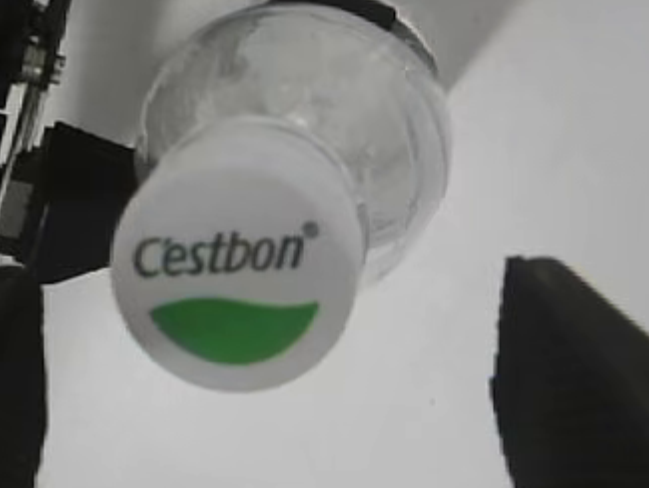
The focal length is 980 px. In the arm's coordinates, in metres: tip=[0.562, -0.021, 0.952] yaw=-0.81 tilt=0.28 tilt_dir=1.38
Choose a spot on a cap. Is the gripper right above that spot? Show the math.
Cap: pixel (240, 245)
Going straight down, the gripper lands at: (274, 329)
Error right in the picture ≈ -0.004 m
Error up in the picture ≈ 0.011 m
Picture right, in the arm's axes = (cos(yaw), sin(yaw)) = (cos(-0.81), sin(-0.81)) = (0.689, -0.724)
Picture up, in the arm's axes = (-sin(yaw), cos(yaw)) = (0.724, 0.689)
Move = error right × picture right + error up × picture up = -0.004 × (0.689, -0.724) + 0.011 × (0.724, 0.689) = (0.005, 0.010) m
Target = tip + move = (0.562, -0.021) + (0.005, 0.010) = (0.567, -0.011) m
Distance to move = √(0.005² + 0.010²) = 0.011 m
Lined up (within 0.02 m)? 0.011 < 0.02, so yes
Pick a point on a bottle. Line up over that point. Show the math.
Bottle: pixel (292, 147)
Going straight down, the gripper lands at: (274, 329)
Error right in the picture ≈ 0.001 m
Error up in the picture ≈ 0.021 m
Picture right, in the arm's axes = (cos(yaw), sin(yaw)) = (cos(-0.81), sin(-0.81)) = (0.689, -0.724)
Picture up, in the arm's axes = (-sin(yaw), cos(yaw)) = (0.724, 0.689)
Move = error right × picture right + error up × picture up = 0.001 × (0.689, -0.724) + 0.021 × (0.724, 0.689) = (0.016, 0.014) m
Target = tip + move = (0.562, -0.021) + (0.016, 0.014) = (0.578, -0.007) m
Distance to move = √(0.016² + 0.014²) = 0.021 m
Lined up to begin with (within 0.02 m)? 0.021 ≥ 0.02, so no
